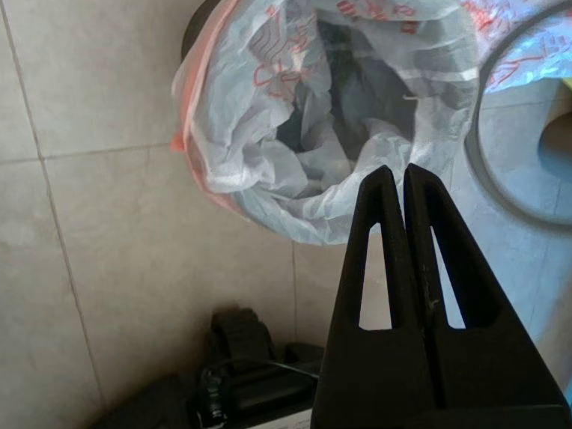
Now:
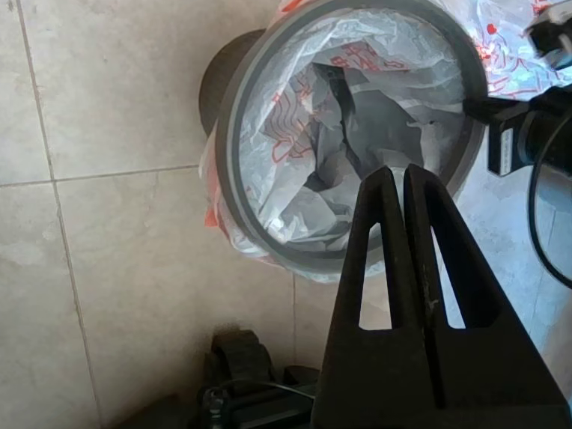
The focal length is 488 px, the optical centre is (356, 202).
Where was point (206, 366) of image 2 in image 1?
[206, 344]
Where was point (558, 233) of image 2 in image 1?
[563, 206]
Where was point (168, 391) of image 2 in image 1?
[169, 370]
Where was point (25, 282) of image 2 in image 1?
[17, 263]
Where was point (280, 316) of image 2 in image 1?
[280, 293]
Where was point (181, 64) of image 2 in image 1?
[169, 35]
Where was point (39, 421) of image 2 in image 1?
[40, 400]
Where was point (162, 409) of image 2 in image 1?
[163, 387]
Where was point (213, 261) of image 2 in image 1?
[210, 239]
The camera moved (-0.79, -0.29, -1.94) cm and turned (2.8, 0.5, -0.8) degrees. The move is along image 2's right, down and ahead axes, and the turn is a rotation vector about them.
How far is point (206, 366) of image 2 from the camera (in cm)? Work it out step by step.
Same point in image 1: (206, 344)
Lens distortion: small
Corrected for the turn = (206, 344) rotated by (-2.8, -0.5, 0.8) degrees = (197, 369)
Parallax in x = 197 - 206 = -9 px, too small to triangulate
Depth ≈ 74.8 cm
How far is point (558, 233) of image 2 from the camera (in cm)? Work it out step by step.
Same point in image 1: (563, 206)
Lens distortion: small
Corrected for the turn = (563, 206) rotated by (-2.8, -0.5, 0.8) degrees = (558, 233)
Parallax in x = 558 - 558 = 0 px, too small to triangulate
Depth ≈ 107.4 cm
